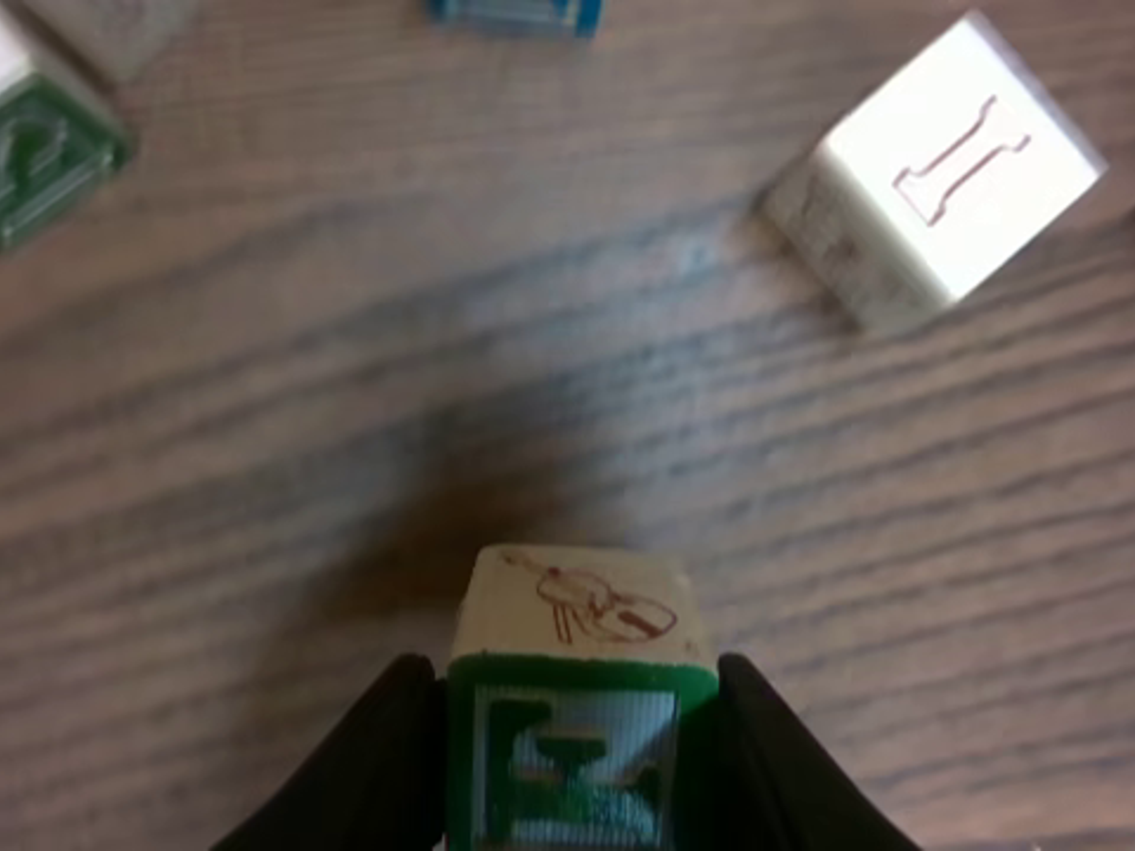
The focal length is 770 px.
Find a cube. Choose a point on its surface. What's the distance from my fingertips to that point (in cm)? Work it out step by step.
Where the fingertips would meet: pixel (542, 698), depth ≈ 9.5 cm
Cube: pixel (956, 164), depth ≈ 10.7 cm
Ahead = object depth - fingertip depth = 10.7 - 9.5 = 1.2 cm
Right of the fingertips ≈ 5.8 cm
Down from the fingertips ≈ -7.1 cm
Distance = √(ahead² + right² + down²) = √(1.2² + 5.8² + (-7.1)²) = 9.2 cm
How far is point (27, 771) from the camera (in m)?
0.130
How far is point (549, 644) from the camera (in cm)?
7.9
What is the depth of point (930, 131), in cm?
10.7
